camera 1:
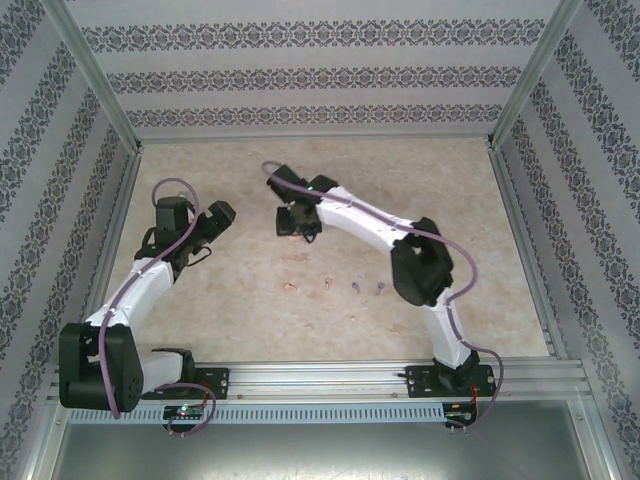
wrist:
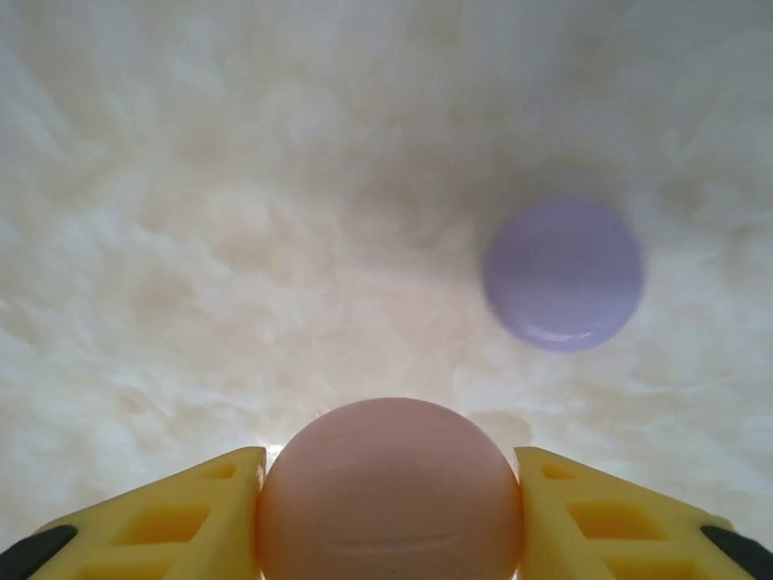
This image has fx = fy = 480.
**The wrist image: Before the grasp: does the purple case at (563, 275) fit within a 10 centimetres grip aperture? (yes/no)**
Yes.

